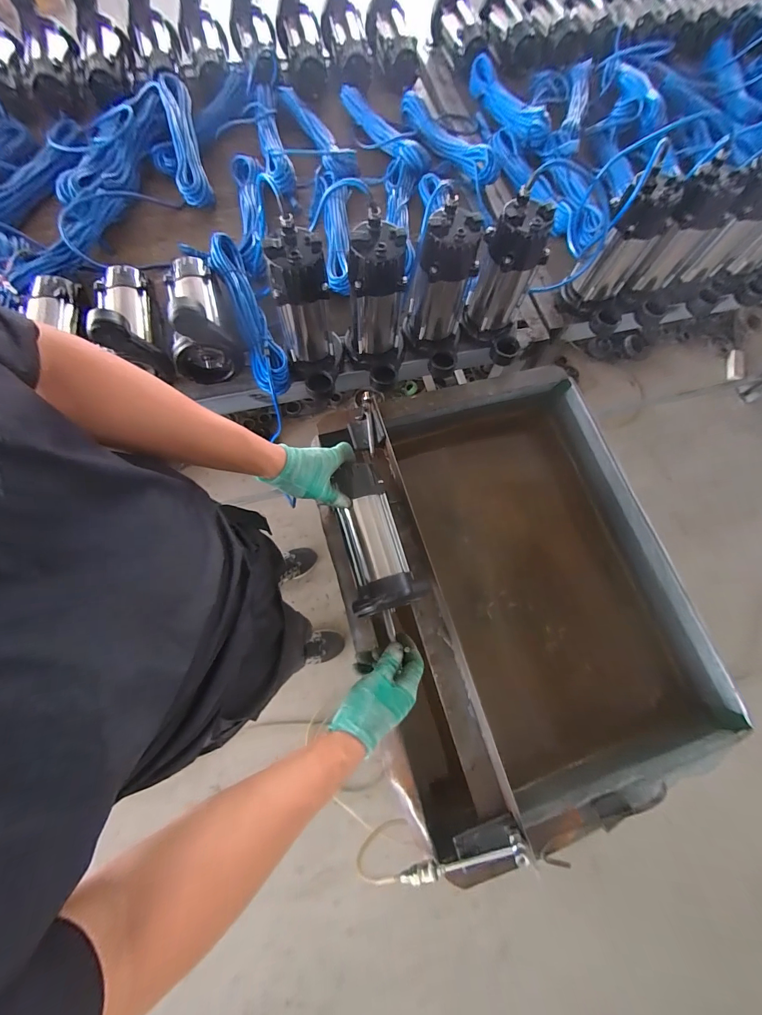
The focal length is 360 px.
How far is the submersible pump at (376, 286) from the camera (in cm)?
62.1
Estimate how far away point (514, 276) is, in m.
0.607
